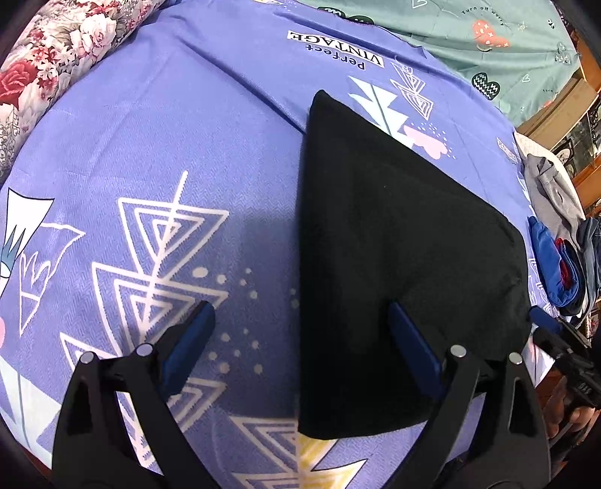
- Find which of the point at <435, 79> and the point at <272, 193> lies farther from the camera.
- The point at <435, 79>.
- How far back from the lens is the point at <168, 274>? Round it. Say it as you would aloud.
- Twelve centimetres.
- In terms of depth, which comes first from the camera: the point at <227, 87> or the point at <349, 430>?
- The point at <349, 430>.
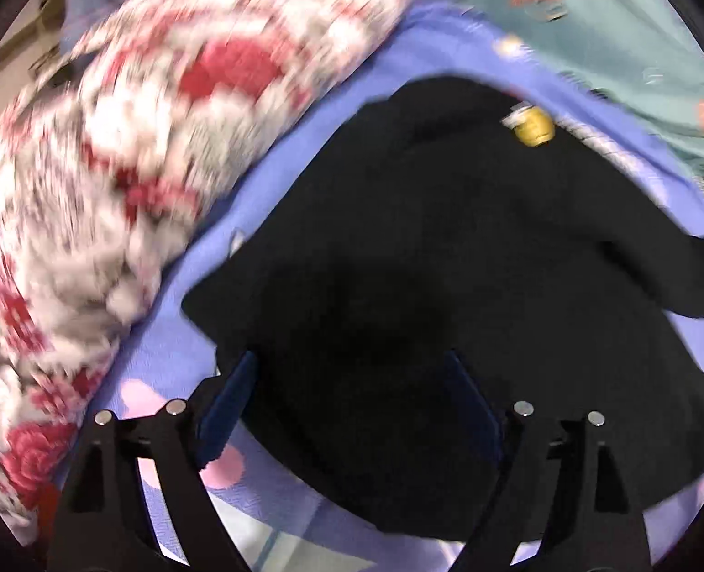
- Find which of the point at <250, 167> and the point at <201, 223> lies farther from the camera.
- The point at <250, 167>.
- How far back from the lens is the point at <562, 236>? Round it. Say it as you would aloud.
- Seventeen centimetres.
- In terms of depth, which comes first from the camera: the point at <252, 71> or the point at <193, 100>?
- The point at <193, 100>.
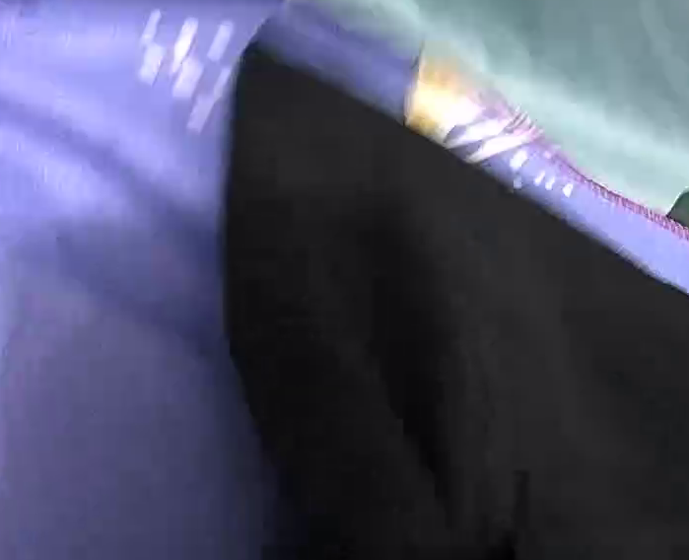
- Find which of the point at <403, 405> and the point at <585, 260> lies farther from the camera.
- The point at <585, 260>.
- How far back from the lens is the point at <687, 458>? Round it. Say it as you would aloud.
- Thirteen centimetres.
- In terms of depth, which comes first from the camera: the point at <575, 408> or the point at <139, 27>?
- The point at <575, 408>.
